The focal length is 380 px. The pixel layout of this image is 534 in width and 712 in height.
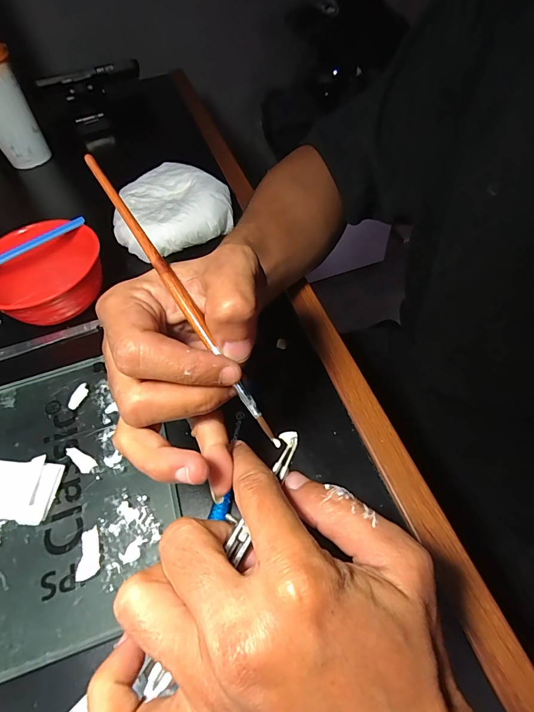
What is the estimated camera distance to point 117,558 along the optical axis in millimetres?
229

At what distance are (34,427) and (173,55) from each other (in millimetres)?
937

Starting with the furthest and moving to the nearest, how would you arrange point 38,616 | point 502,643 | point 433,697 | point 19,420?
point 19,420
point 38,616
point 502,643
point 433,697

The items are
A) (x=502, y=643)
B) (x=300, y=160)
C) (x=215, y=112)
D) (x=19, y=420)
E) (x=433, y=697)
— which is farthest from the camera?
(x=215, y=112)

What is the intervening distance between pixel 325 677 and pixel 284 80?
4.280 feet

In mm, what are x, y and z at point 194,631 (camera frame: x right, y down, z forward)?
(-25, 96, 132)

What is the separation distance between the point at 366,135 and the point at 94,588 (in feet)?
1.25

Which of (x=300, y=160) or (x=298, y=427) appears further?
(x=300, y=160)

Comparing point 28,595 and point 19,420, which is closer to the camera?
point 28,595

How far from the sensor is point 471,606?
20.7 centimetres

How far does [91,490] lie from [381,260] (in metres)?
1.40

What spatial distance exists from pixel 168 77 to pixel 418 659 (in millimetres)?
825

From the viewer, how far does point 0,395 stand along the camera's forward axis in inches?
12.20

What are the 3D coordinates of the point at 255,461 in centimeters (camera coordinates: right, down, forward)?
(-0.5, 4.9, 17.7)

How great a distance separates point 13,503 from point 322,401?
219 mm

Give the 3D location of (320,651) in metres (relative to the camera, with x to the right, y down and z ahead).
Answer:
(0.016, 0.091, 0.116)

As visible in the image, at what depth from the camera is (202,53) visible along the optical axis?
0.91m

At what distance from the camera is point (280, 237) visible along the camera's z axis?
0.29 meters

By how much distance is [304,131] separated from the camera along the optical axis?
1004 mm

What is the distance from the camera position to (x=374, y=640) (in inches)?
4.83

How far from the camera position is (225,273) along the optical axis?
0.17 meters

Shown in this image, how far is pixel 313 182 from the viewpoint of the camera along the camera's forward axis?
1.072 feet

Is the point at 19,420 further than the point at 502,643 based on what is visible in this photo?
Yes
